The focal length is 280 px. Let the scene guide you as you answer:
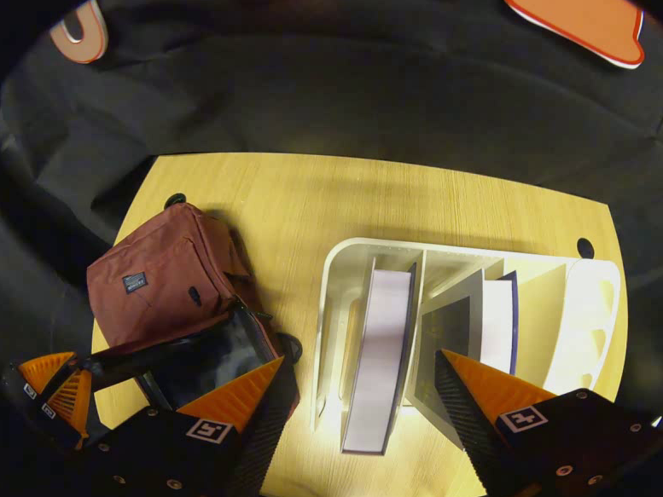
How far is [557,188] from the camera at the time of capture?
423 mm

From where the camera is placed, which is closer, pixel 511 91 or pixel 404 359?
pixel 404 359

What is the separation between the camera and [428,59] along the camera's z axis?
203mm

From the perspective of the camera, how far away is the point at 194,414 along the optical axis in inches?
3.12

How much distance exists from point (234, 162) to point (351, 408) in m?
0.54

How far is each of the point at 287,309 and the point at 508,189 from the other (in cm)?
49.1

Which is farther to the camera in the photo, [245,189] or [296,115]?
[245,189]

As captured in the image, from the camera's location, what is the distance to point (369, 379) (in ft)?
0.52

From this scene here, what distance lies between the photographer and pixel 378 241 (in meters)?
0.23

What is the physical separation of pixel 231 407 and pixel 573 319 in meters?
0.33

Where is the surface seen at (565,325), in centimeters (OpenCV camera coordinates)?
(25.1, 9.8, 20.4)

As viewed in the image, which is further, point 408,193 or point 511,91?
point 408,193

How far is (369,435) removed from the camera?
0.14 metres

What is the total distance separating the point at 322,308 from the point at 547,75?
0.36 meters

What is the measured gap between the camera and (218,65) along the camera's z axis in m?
0.24

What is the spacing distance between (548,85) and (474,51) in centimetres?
9.8

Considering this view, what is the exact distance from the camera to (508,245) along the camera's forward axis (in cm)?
41.7

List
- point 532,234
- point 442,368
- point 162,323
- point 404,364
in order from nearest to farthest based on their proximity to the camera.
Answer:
point 442,368 → point 404,364 → point 162,323 → point 532,234

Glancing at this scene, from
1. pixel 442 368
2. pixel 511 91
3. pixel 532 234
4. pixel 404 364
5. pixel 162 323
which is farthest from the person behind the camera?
pixel 532 234

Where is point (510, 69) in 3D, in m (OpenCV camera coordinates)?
(0.179, -0.210, 0.175)

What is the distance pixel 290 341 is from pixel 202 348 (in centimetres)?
13.4

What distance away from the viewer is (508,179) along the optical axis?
0.46m

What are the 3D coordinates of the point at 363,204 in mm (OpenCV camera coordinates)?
(56, -87, 465)
